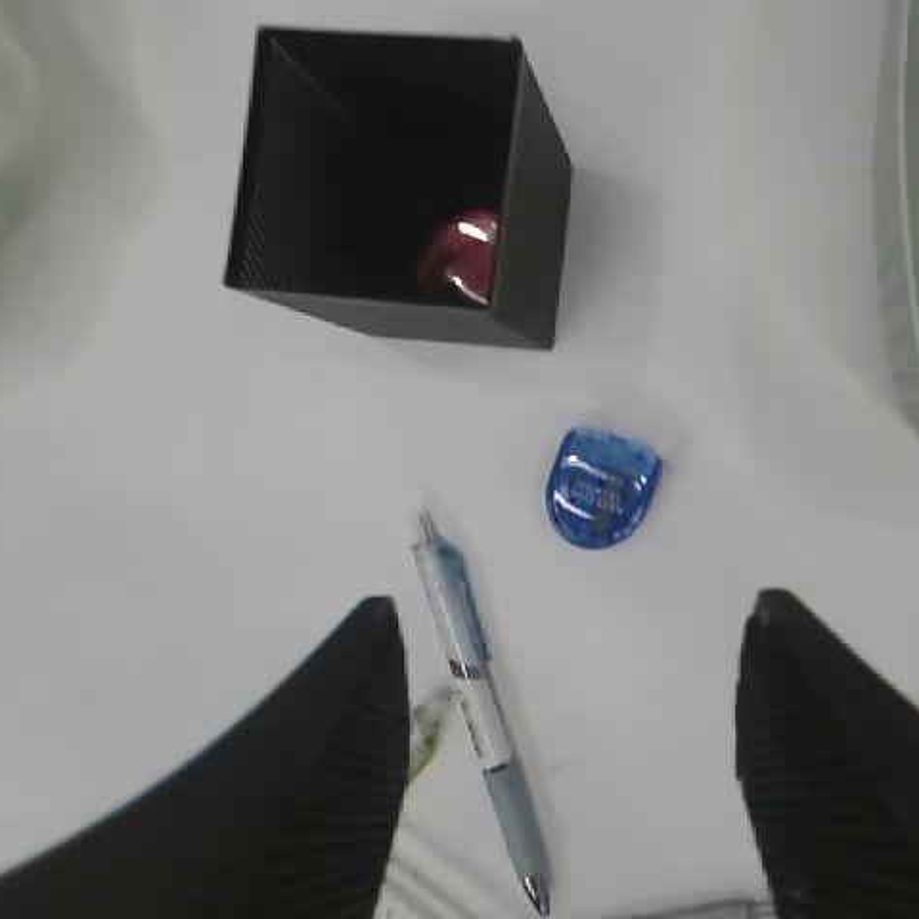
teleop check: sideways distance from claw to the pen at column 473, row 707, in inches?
Best guess: 1.2 inches to the left.
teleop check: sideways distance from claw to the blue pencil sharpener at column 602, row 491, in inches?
Best guess: 0.6 inches to the right.
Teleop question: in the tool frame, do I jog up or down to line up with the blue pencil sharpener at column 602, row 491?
Move the gripper down.
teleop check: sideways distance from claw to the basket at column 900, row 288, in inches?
Best guess: 3.6 inches to the right.
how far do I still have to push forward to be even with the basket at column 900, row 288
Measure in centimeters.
Estimated 14.1 centimeters.
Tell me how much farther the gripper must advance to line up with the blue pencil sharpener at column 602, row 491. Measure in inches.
Something like 7.3 inches.
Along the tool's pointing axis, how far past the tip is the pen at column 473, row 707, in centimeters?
The pen at column 473, row 707: 16.4 centimeters.
